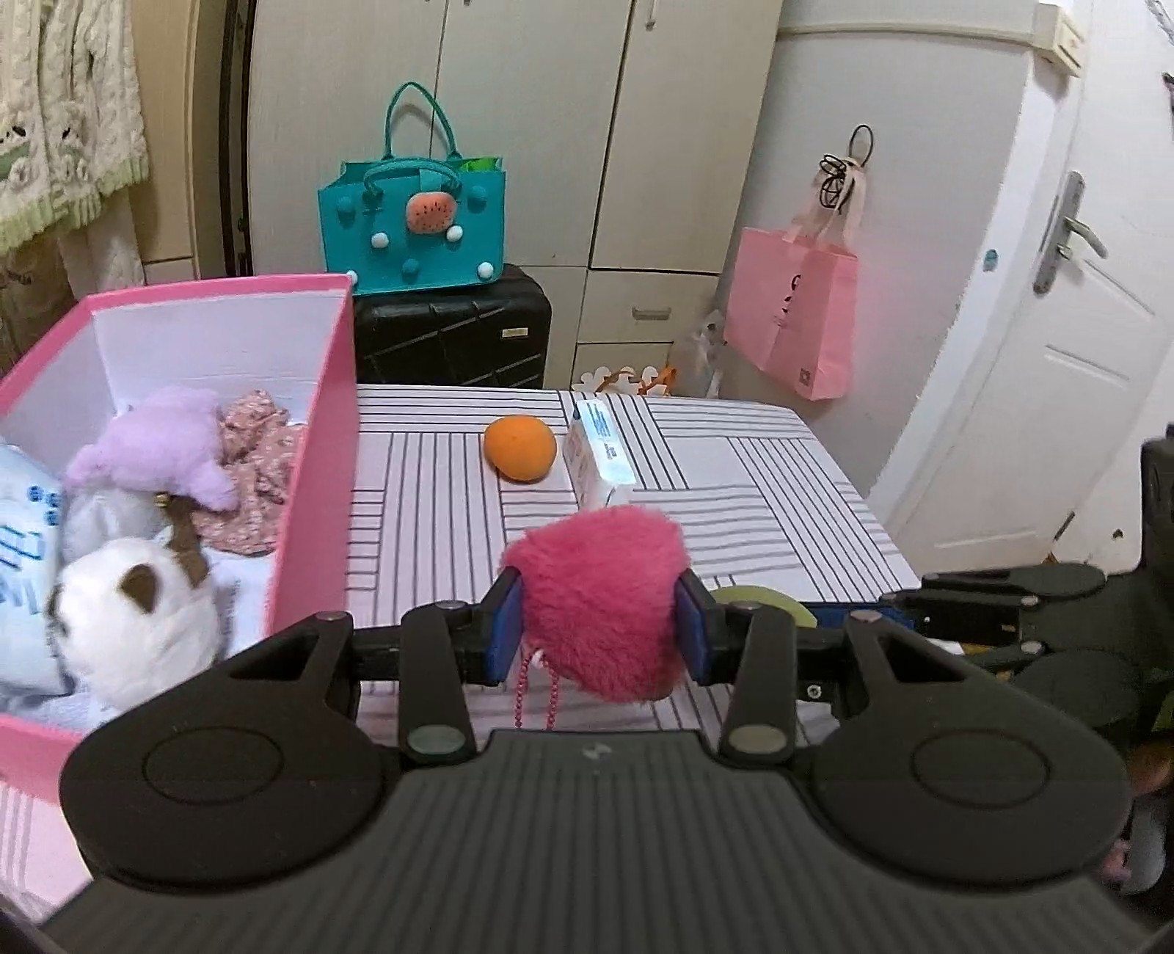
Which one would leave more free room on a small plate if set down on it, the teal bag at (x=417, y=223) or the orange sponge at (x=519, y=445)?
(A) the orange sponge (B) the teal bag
A
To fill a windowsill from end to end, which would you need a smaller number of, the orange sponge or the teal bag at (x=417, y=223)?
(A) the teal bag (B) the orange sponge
A
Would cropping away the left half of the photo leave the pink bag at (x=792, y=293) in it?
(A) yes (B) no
A
